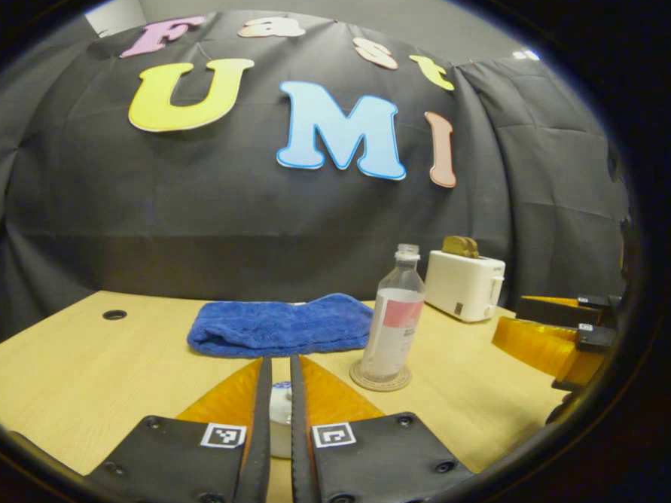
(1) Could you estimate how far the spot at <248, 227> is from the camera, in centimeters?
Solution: Its depth is about 63.4 centimeters.
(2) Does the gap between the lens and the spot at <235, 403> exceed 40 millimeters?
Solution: yes
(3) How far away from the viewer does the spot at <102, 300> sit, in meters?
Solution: Close to 0.392 meters.
